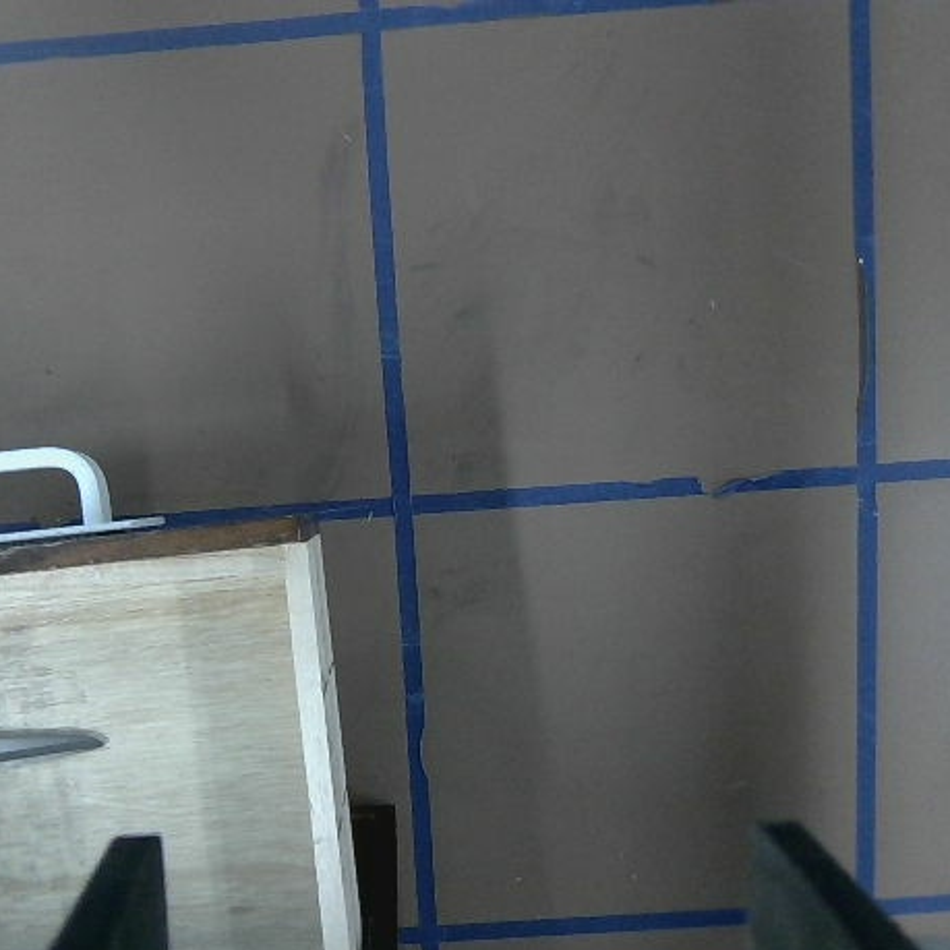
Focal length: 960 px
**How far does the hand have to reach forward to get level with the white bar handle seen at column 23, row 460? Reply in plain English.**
About 22.3 cm.

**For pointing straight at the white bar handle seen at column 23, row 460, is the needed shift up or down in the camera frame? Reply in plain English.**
Camera frame says up.

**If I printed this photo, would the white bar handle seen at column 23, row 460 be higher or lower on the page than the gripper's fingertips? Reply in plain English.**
The white bar handle seen at column 23, row 460 is higher in the photo.

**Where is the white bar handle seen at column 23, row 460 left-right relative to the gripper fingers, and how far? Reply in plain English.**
From here, 15.3 cm left.

